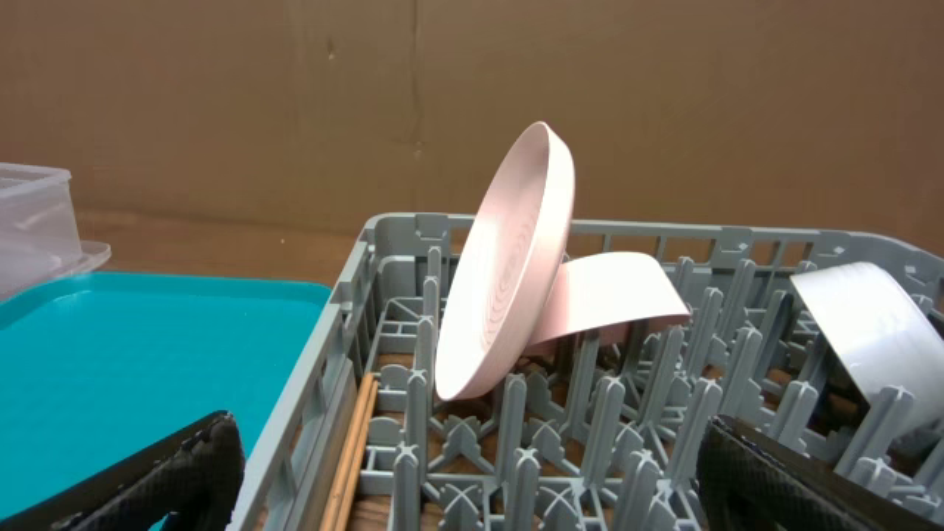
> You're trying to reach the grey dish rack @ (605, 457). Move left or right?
right
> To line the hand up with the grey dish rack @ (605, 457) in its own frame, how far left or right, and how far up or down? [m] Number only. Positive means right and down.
0.077, 0.140
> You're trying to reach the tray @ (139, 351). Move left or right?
left
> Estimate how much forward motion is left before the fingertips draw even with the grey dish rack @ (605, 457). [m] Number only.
0.128
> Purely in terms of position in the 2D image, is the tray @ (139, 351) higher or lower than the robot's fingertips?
higher
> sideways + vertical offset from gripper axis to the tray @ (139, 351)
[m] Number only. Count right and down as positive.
-0.277, 0.161
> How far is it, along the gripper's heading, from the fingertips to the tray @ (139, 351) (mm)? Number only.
257
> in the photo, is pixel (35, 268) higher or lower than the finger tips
higher
